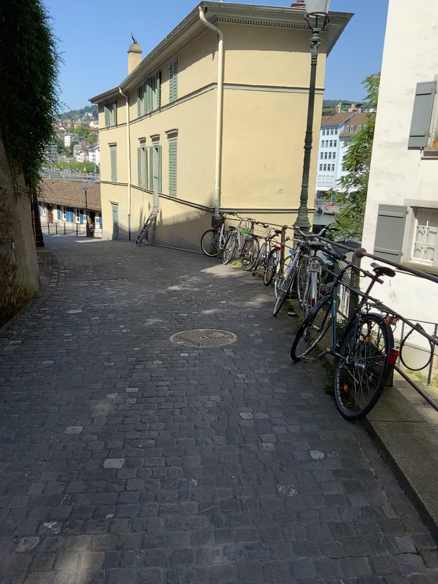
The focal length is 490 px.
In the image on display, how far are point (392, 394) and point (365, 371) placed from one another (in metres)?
0.43

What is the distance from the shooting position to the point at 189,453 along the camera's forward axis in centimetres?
274

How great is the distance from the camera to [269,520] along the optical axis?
7.12 feet

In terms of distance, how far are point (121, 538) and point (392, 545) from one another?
113 centimetres

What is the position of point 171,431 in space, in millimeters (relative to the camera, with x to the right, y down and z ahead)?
(-301, 869, 3006)

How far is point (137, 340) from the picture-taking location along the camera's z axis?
16.2 ft

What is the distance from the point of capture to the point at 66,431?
301cm

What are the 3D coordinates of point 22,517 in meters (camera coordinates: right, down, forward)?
(-0.89, 1.03, 2.21)

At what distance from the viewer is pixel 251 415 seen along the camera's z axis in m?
3.22

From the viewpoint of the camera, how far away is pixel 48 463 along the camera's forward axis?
2.65 metres

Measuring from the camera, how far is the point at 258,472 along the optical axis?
8.37ft

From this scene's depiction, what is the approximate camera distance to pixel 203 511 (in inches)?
88.2

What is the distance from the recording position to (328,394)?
354 centimetres

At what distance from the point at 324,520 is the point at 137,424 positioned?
4.49 feet

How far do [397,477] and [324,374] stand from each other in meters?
1.52

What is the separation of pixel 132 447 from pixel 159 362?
4.82 feet

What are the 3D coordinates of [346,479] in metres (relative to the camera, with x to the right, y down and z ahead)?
(0.64, 0.96, 2.47)
